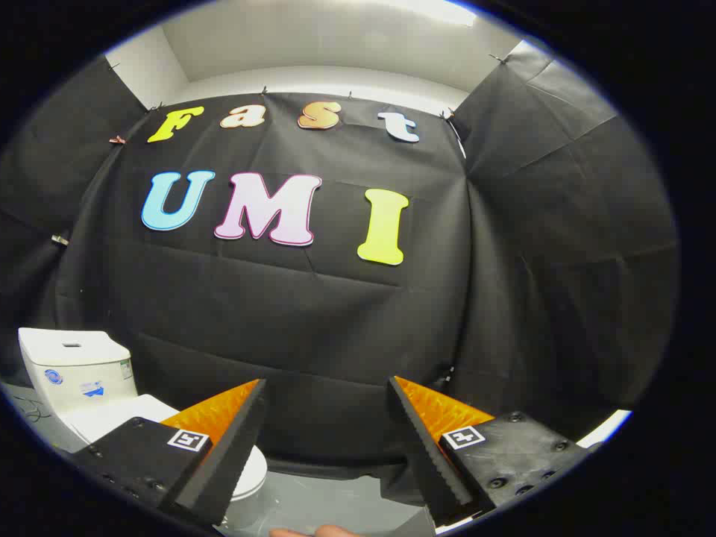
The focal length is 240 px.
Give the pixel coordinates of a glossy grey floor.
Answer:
(330,507)

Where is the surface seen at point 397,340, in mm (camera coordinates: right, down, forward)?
(139, 280, 799)

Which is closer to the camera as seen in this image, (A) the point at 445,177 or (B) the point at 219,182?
(B) the point at 219,182

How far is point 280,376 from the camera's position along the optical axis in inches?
27.74

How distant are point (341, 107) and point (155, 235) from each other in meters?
1.164

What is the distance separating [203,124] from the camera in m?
0.919

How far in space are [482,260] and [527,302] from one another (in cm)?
26.7

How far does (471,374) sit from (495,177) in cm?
91.0

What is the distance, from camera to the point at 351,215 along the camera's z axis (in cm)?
87.9

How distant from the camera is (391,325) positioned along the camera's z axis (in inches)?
31.77

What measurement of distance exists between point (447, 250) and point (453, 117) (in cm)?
103.7

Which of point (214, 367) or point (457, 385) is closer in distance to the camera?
point (214, 367)

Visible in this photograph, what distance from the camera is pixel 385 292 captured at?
82.8 cm

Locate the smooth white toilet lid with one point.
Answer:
(131, 409)

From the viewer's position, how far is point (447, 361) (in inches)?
32.08

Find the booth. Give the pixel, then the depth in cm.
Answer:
(324, 328), 76.8 cm

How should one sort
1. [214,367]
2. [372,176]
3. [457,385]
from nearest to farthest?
[214,367] → [457,385] → [372,176]

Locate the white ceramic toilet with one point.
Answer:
[92,395]

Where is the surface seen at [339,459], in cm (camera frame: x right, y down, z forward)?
(-3.9, 83.8, 66.0)

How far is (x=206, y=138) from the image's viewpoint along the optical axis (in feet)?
2.936

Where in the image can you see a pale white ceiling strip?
(324, 45)

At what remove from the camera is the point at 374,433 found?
0.708 metres
